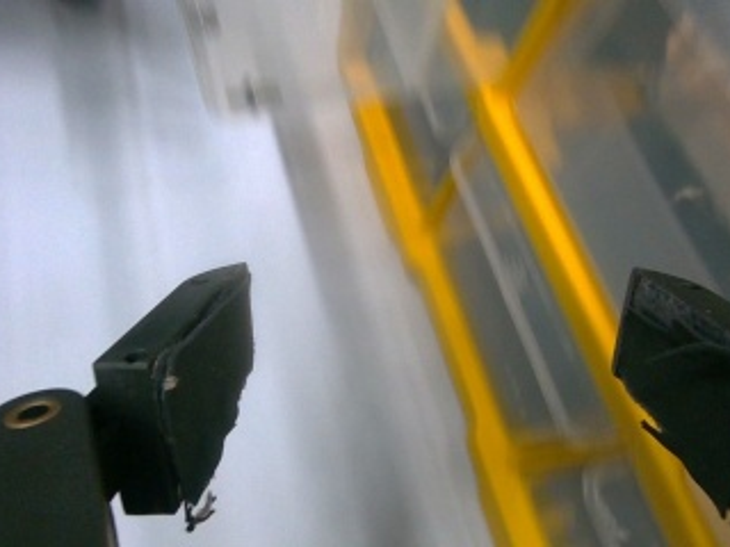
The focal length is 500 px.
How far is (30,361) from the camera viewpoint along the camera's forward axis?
8.98 inches

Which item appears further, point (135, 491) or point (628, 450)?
point (628, 450)

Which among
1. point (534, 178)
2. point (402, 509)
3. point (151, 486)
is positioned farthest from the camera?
point (402, 509)

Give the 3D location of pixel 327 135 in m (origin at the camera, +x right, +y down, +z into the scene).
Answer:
(-0.023, -0.085, 0.307)

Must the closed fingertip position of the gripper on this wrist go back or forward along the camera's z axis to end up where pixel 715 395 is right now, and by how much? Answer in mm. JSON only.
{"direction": "back", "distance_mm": 39}

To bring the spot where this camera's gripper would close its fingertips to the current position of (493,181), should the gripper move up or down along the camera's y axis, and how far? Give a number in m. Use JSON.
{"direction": "up", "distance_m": 0.040}

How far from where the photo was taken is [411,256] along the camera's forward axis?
0.255 m

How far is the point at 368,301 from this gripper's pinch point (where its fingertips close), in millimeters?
154

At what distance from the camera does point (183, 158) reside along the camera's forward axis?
0.932ft

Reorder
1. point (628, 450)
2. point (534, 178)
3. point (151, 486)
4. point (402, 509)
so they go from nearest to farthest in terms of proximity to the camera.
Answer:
point (151, 486) < point (628, 450) < point (534, 178) < point (402, 509)

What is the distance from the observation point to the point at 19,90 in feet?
0.936

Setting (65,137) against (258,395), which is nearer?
(258,395)

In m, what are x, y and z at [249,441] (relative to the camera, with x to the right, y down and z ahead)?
(-0.052, 0.077, 0.228)

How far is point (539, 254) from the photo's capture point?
0.527 ft

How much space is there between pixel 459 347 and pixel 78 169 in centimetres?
22.1

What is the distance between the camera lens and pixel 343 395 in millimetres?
243

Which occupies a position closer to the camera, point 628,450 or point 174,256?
point 628,450

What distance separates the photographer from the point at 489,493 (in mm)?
218

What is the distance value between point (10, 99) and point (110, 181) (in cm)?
7.8

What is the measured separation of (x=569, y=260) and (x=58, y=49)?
0.316 metres

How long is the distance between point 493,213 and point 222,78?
3.97 inches

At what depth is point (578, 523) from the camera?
181 millimetres

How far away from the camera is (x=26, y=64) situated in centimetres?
29.3

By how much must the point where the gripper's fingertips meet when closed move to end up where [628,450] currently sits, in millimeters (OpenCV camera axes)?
(64, 45, 30)

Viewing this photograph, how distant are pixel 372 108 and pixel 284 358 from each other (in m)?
0.151

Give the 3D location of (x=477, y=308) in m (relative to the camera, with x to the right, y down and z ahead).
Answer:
(0.053, 0.016, 0.228)

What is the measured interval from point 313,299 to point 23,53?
0.743ft
